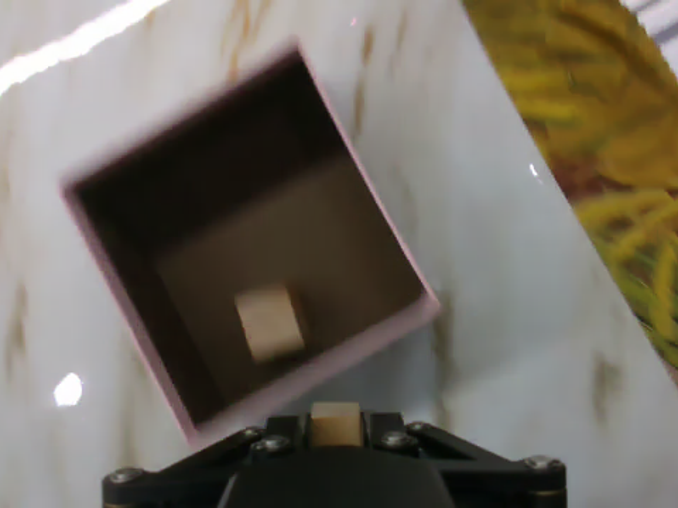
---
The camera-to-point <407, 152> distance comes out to 381 mm.
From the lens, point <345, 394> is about 385 mm away.
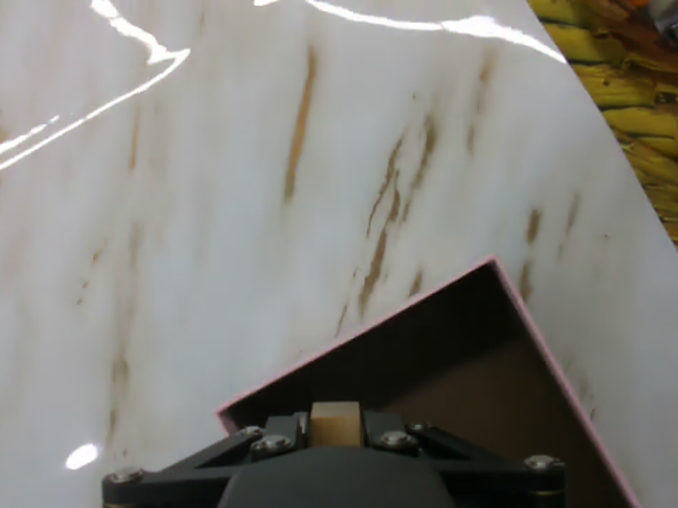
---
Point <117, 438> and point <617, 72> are 340 mm apart.
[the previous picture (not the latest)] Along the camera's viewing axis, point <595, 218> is 371 mm out.
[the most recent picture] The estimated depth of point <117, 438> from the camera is 362 mm.
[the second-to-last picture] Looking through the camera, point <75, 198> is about 337 mm away.
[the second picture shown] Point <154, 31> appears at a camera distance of 372 mm.
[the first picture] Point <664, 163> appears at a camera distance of 366 mm.
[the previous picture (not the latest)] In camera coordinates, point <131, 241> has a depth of 386 mm.
